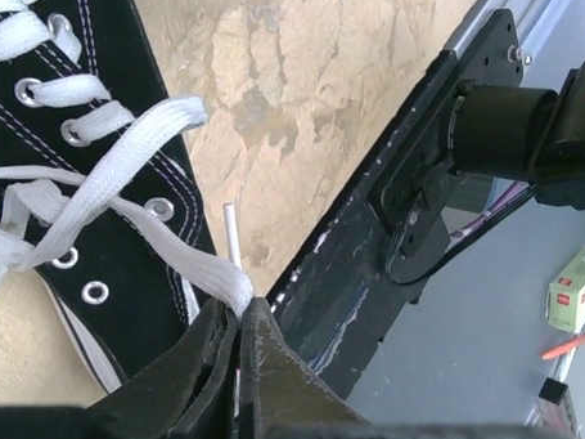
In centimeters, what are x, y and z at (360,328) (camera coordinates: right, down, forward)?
(4.5, 7.3, 37.4)

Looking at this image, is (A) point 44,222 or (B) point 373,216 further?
(B) point 373,216

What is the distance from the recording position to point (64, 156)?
0.177 metres

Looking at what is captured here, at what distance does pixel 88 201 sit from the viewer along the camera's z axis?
0.149 m

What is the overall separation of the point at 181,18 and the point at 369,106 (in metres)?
0.146

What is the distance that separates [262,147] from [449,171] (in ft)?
0.568

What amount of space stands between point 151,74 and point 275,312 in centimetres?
16.4

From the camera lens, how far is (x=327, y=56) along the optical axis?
303 millimetres

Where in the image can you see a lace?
[211,274]

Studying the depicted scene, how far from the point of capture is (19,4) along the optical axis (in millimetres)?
153

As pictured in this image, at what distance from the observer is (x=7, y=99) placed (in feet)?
0.528

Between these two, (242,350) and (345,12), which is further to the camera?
(345,12)

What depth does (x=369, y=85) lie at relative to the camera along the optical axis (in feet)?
1.109

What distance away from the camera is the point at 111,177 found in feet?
0.487

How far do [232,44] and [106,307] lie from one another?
0.132m

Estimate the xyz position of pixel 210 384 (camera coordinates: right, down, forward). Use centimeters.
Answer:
(-1.3, 2.5, 8.5)

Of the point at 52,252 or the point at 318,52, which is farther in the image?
the point at 318,52

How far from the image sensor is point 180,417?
0.227 ft
